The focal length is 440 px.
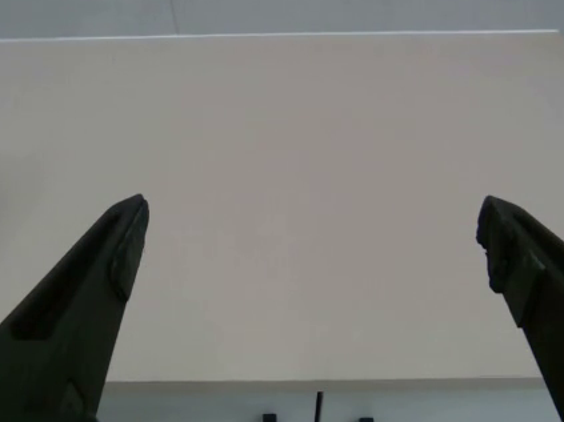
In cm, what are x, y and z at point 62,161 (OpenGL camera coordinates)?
(-23.0, 5.1, -45.5)

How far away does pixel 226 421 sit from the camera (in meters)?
0.382

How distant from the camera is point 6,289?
351mm

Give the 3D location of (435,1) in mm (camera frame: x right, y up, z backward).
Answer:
(252, 345, -721)

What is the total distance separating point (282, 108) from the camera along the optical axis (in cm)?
52.2

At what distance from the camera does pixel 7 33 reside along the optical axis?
2.375 feet

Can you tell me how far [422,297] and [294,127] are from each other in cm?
24.4

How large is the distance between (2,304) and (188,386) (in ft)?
0.549

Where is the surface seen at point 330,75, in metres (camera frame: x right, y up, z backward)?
(0.062, 0.178, -0.575)

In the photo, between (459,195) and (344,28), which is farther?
(344,28)

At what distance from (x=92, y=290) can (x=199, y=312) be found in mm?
259

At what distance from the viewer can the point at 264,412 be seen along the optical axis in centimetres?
36.9

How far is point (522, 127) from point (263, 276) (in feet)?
1.171

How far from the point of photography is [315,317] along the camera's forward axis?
334mm

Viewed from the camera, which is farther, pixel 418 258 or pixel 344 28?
pixel 344 28

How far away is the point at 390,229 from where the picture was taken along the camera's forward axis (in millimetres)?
393

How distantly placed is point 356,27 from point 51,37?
0.511 metres

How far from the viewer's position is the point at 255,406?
1.186ft

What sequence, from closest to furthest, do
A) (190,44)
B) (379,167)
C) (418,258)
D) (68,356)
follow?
(68,356) < (418,258) < (379,167) < (190,44)

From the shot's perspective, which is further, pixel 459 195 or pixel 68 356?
pixel 459 195

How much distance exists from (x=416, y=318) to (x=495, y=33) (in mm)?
534

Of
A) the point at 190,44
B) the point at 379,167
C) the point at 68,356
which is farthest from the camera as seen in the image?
the point at 190,44

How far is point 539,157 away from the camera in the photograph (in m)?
0.462
